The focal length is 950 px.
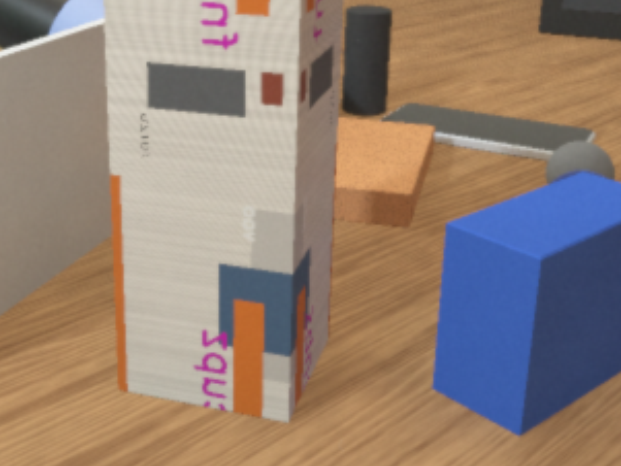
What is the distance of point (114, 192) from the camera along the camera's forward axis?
351 millimetres

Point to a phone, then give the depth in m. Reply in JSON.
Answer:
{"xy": [492, 130], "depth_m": 0.709}

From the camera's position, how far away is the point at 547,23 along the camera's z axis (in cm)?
42.4

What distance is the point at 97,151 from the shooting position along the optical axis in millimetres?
498

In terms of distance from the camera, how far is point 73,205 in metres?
0.484

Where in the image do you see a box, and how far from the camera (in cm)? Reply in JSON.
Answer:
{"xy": [223, 139], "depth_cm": 33.2}

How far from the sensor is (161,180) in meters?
0.345

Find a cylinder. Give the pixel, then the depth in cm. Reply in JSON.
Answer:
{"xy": [366, 60], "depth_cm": 74.6}

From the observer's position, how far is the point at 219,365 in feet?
1.209

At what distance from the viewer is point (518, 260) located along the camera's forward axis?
1.143 ft
